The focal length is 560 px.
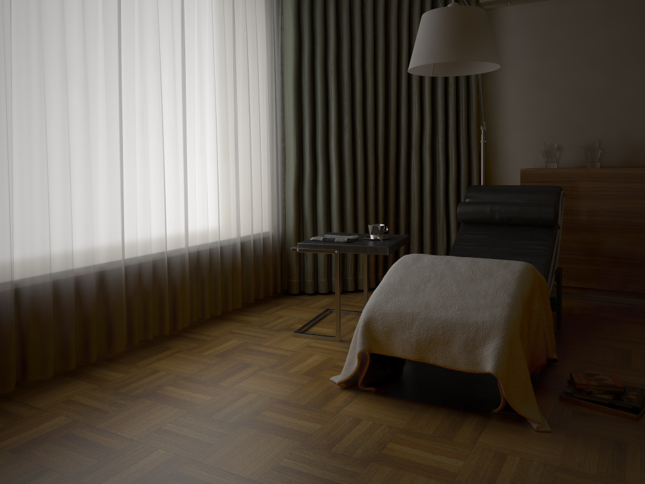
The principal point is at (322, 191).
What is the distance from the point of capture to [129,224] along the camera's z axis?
9.25 feet

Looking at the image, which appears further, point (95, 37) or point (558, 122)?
point (558, 122)

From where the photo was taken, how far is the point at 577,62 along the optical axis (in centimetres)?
414

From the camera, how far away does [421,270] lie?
8.10 ft

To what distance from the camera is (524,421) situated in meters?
2.04

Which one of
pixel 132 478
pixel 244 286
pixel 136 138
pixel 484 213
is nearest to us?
pixel 132 478

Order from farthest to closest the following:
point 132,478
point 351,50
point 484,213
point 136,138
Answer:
point 351,50, point 484,213, point 136,138, point 132,478

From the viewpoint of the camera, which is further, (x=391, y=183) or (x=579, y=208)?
(x=391, y=183)

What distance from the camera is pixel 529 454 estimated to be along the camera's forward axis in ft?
5.94

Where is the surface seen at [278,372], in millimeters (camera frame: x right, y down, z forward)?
(-203, 828, 2547)

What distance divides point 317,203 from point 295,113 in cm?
66

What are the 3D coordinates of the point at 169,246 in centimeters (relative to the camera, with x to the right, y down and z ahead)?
(-85, 30, 308)

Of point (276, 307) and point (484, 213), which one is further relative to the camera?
point (276, 307)

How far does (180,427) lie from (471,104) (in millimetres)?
3227

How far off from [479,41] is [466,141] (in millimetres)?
1793

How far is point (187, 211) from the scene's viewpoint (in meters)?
3.15

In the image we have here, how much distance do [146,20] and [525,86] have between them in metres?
2.88

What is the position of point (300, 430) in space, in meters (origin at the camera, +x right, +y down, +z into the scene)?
(-0.08, 0.85, 1.99)

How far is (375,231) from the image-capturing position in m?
3.14

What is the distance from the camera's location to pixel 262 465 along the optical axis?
1764 millimetres

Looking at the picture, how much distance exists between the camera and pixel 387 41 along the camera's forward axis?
4159 mm

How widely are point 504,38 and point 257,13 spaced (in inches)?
77.8

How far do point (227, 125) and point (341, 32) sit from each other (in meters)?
1.19
